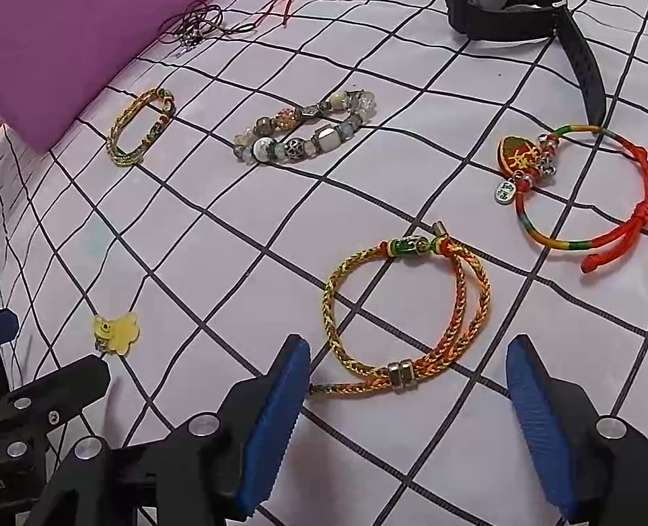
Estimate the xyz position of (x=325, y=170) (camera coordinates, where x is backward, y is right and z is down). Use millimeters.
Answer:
(-182, 0, -41)

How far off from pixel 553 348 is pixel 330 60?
0.668ft

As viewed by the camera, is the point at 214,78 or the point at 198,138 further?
the point at 214,78

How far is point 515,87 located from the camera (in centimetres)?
17.5

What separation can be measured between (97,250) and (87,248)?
0.035 feet

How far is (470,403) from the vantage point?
11.5 centimetres

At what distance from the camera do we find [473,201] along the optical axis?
0.490ft

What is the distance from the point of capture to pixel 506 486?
10.0cm

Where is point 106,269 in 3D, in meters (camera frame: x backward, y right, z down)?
(-0.204, -0.120, 0.004)

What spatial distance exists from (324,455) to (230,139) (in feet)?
0.556

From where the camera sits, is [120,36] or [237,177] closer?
[237,177]

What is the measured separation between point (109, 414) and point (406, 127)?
190 millimetres

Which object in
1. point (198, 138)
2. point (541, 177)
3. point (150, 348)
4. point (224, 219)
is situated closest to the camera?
point (541, 177)

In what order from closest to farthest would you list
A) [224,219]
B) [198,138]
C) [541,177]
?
[541,177] < [224,219] < [198,138]

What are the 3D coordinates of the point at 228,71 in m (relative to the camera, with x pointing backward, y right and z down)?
(-0.259, -0.071, -0.129)

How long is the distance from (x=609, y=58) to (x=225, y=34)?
27.9 centimetres

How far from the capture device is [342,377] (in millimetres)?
133

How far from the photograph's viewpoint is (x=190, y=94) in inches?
10.27

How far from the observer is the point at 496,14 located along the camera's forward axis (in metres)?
0.176

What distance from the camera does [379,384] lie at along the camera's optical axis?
12.7 cm

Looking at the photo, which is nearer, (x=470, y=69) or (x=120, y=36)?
(x=470, y=69)

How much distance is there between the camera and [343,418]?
0.127 m

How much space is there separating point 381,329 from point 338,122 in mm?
115
